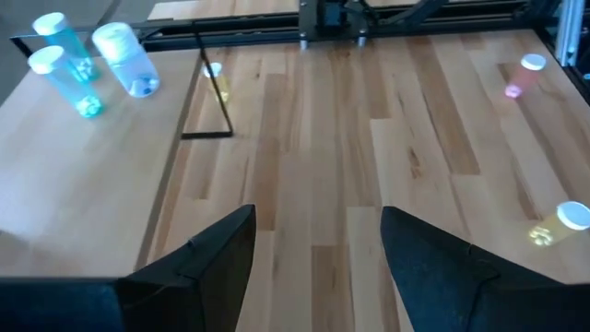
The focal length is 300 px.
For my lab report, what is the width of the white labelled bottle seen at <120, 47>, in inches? The physical width of the white labelled bottle seen at <120, 47> comes out to 1.3 in.
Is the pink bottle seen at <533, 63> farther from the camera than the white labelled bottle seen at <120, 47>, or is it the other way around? Given the pink bottle seen at <533, 63> and the white labelled bottle seen at <120, 47>, the farther one from the lens is the pink bottle.
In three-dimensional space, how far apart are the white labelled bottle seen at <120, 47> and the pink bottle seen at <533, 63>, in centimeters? The direct distance between the white labelled bottle seen at <120, 47> and the pink bottle seen at <533, 63> works out to 50.0 cm.
